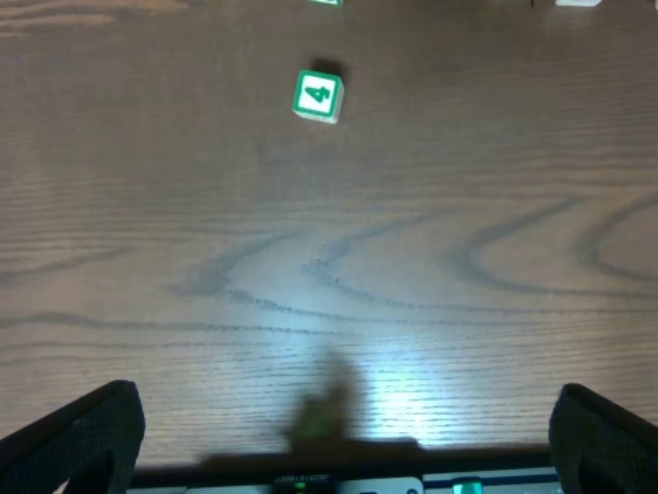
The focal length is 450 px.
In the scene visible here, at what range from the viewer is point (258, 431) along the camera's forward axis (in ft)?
1.28

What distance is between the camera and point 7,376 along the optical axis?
0.41 meters

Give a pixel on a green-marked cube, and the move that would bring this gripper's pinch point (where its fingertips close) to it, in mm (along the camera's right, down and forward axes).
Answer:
[318,96], offset (-9, -139, 218)

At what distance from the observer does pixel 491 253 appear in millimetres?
344

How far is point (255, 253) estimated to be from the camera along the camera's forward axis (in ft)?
1.21

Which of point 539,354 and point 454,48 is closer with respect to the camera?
point 454,48

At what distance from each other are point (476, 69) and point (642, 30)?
11.8 centimetres

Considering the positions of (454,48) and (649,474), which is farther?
(454,48)

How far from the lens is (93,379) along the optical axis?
1.317ft

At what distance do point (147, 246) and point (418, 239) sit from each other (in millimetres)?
225

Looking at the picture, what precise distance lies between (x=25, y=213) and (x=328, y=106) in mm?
279

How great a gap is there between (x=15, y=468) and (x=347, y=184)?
304 millimetres

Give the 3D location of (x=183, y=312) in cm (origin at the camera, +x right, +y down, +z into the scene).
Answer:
(-12.4, 5.5, 38.2)

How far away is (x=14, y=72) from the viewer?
0.37 meters

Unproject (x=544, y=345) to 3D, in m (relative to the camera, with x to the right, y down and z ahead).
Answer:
(0.173, 0.078, 0.349)

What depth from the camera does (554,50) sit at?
31.8 cm

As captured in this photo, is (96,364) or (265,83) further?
(96,364)

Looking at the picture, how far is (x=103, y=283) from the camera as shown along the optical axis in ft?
1.27
